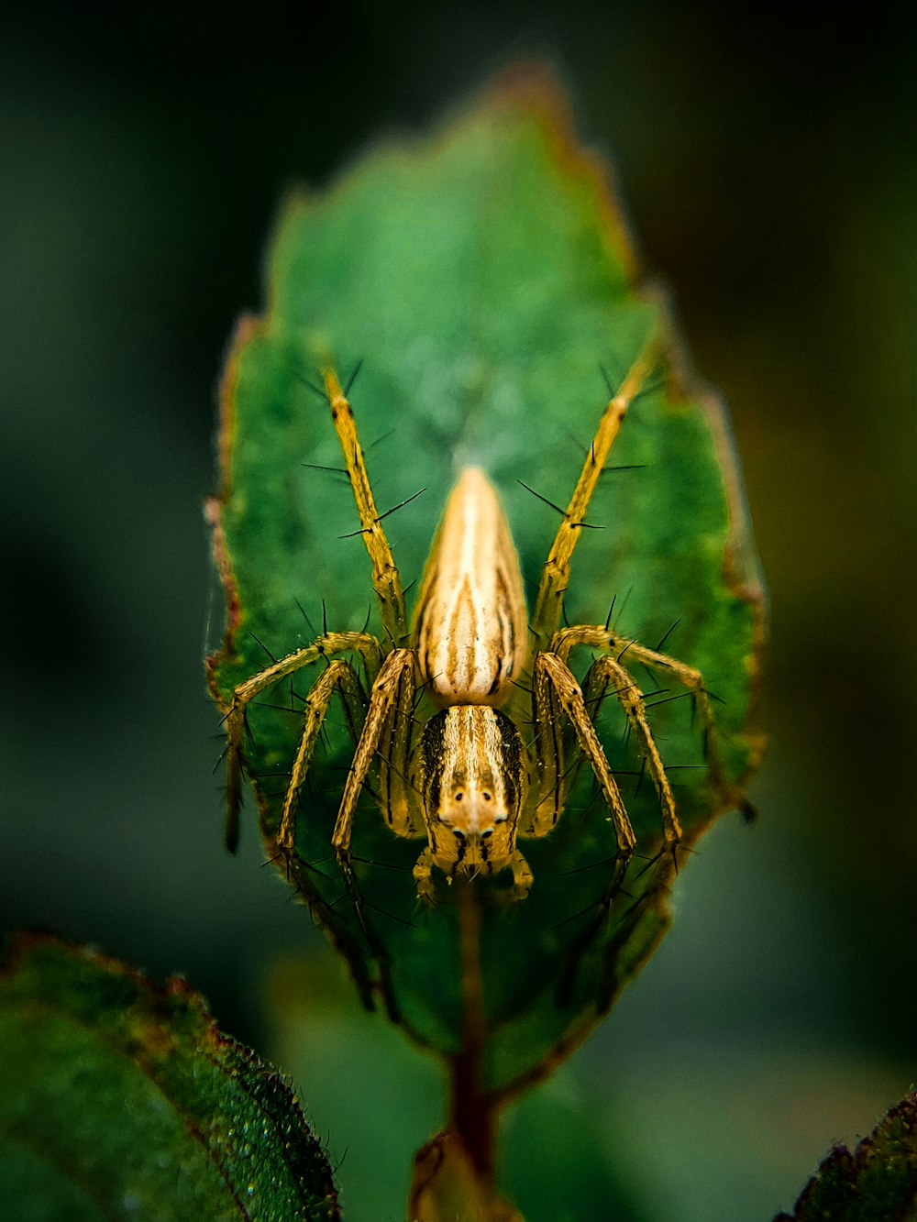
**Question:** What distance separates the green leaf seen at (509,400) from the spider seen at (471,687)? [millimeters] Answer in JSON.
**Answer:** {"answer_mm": 6}

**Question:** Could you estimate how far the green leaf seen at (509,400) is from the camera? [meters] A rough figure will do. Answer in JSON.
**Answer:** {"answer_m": 0.03}

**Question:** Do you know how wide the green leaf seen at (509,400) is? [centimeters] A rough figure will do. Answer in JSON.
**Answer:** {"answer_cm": 1}

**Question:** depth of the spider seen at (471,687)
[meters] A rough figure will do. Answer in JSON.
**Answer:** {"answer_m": 0.04}

